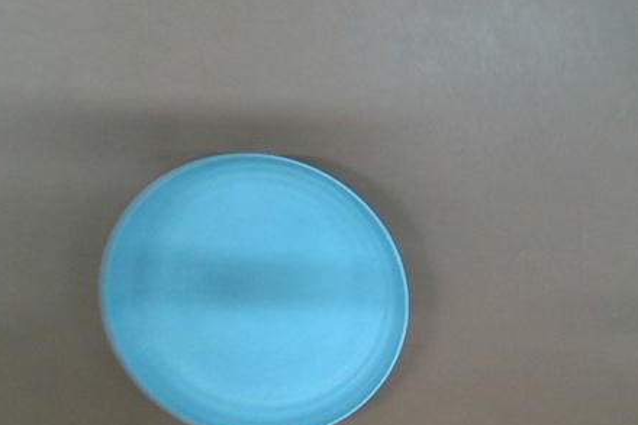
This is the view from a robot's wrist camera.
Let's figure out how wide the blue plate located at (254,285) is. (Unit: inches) roughly 8.2 inches
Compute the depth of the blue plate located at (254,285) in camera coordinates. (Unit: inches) 15.0 inches or so.
